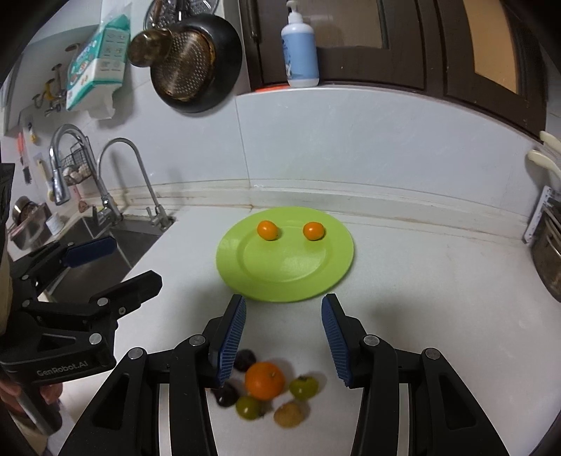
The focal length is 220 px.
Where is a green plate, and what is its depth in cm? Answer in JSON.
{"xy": [333, 270], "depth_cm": 29.3}
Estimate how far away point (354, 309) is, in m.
0.256
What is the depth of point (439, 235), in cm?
34.3
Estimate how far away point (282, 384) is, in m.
0.175
